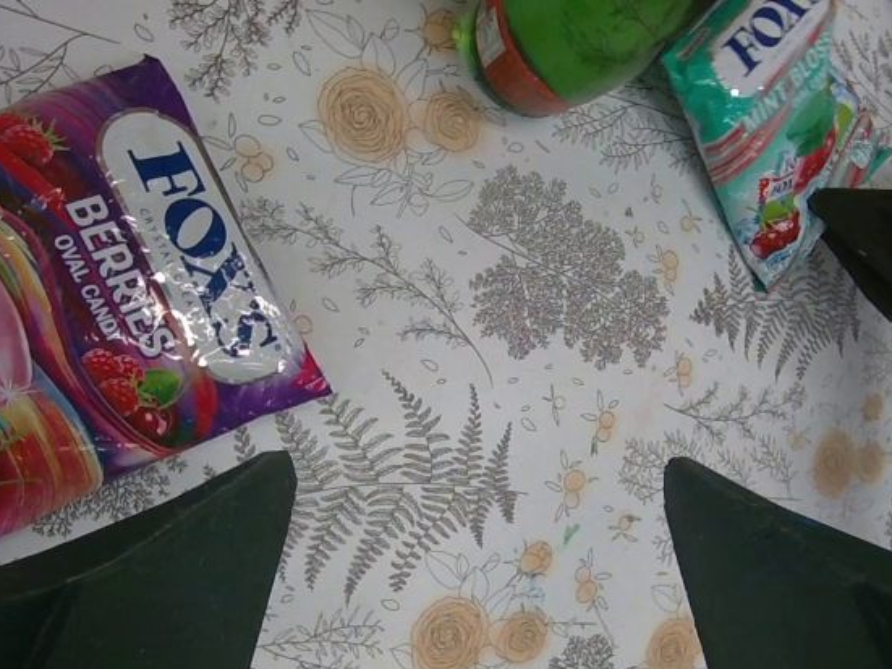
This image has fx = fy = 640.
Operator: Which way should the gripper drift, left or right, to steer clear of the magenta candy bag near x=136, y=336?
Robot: right
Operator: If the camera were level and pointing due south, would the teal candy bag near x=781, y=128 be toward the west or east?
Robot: west
